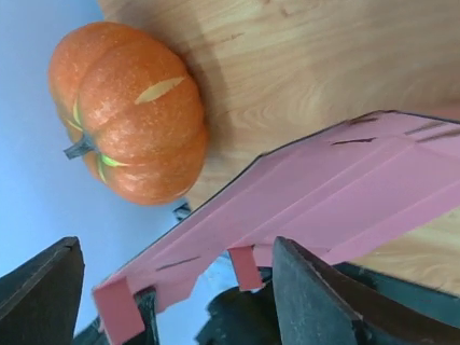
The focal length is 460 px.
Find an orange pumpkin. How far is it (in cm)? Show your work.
Location: (123, 88)
Endpoints: (108, 21), (152, 204)
Size in pixels = sqrt((152 - 108)^2 + (204 - 21)^2) = 188 px
Physical size: about 20.6 cm
Depth = focal length * physical size / size in pixels = 460 * 20.6 / 188 = 50.4 cm
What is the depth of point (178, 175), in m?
0.51
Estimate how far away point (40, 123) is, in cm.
68.2
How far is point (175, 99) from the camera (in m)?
0.48
